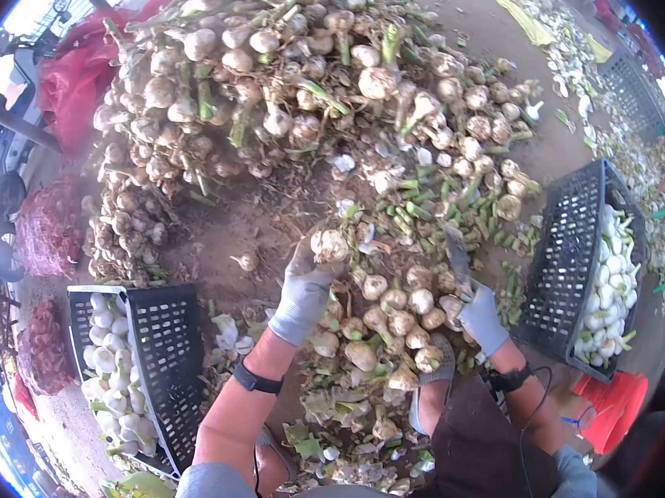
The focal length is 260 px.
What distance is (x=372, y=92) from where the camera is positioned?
1.188ft

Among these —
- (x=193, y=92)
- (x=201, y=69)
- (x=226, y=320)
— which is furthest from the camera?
(x=226, y=320)

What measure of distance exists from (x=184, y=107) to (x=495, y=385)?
2.262 feet

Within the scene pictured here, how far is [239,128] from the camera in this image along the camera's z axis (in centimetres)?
38.1

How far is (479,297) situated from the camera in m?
0.357

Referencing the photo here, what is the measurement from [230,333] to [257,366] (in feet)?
0.742

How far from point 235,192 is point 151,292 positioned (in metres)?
0.293

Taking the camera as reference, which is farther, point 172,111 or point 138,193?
point 138,193

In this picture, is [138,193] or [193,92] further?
[138,193]

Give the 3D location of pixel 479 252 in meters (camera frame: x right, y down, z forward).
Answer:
(0.329, 0.008, 0.509)

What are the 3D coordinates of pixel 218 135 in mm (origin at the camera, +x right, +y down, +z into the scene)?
(-223, -225, 434)

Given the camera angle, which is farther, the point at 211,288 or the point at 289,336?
the point at 211,288

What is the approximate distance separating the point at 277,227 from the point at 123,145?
0.401m

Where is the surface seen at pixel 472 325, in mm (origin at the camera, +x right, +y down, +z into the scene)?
(221, 120, 347)

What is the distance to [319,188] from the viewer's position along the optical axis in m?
0.538

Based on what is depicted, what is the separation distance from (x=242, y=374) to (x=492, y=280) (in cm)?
54.1

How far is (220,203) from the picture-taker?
0.548m

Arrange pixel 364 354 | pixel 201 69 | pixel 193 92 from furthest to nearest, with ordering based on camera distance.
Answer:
pixel 364 354 > pixel 193 92 > pixel 201 69

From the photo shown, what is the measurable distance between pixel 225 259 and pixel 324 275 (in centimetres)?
30.5

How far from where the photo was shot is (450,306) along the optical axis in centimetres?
36.9

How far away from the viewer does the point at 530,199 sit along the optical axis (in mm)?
523

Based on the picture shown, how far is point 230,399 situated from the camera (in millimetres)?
283

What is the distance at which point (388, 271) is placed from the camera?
1.681 feet
